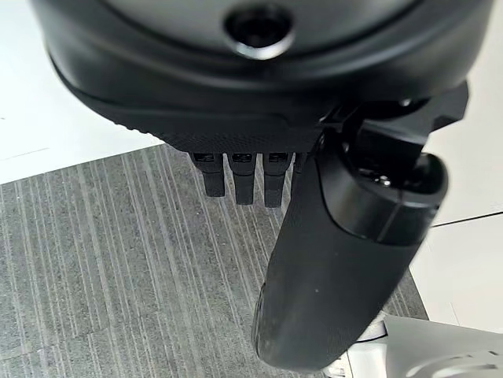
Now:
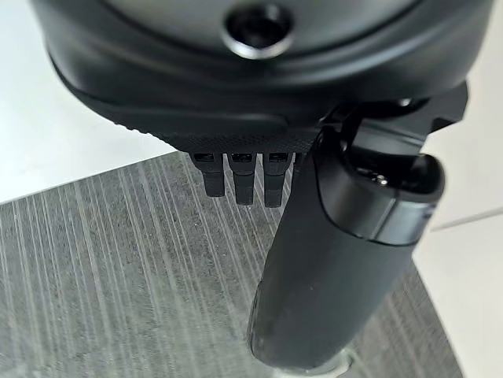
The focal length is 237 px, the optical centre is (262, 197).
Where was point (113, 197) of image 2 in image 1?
[116, 182]
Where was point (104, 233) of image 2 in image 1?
[107, 218]
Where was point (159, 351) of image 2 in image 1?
[159, 333]
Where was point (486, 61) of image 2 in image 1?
[490, 69]
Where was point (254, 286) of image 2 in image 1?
[252, 274]
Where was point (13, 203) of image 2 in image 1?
[16, 185]
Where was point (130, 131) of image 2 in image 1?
hidden
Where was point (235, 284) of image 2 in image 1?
[234, 272]
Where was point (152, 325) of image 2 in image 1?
[154, 308]
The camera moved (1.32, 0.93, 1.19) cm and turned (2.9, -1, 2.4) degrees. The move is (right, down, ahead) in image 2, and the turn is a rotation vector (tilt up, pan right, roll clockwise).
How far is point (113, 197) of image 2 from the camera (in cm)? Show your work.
Match in image 1: (116, 182)
Lens distortion: small
Without the rotation = (116, 182) rotated by (-2.9, 1, -2.4) degrees = (122, 200)
Disparity in x = 122 - 113 = 9 px, too small to triangulate
Depth ≈ 54.8 cm
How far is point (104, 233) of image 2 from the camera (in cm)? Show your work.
Match in image 1: (107, 218)
Lens distortion: small
Without the rotation = (107, 218) rotated by (-2.9, 1, -2.4) degrees = (113, 236)
Disparity in x = 113 - 104 = 9 px, too small to triangulate
Depth ≈ 53.6 cm
